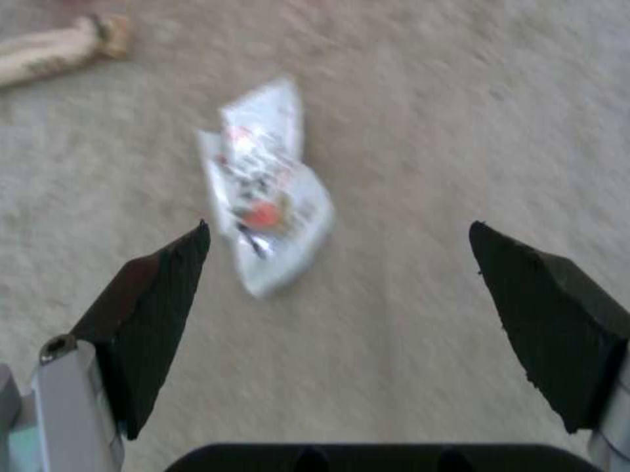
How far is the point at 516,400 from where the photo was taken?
0.163 meters

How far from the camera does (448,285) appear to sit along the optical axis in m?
0.169

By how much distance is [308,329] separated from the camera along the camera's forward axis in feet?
0.546

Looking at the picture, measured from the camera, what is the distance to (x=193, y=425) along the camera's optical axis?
6.31 inches

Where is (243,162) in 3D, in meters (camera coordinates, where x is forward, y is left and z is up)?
(0.161, 0.037, 0.028)

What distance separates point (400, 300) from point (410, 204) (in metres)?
0.040

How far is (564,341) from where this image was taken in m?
0.079

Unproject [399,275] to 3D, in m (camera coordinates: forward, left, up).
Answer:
(0.170, -0.045, -0.016)

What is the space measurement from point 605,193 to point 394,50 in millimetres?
133

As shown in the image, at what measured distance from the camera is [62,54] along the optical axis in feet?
0.593

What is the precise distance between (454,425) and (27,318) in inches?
8.95

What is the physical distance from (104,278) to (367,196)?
0.478 feet

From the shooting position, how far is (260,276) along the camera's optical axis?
160 millimetres

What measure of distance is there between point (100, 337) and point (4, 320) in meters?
0.152

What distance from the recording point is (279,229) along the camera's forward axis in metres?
0.161

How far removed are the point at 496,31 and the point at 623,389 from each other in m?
0.171

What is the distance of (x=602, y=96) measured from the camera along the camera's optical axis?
0.182 meters

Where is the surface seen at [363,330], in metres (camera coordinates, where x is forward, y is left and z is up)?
(0.166, -0.025, -0.038)
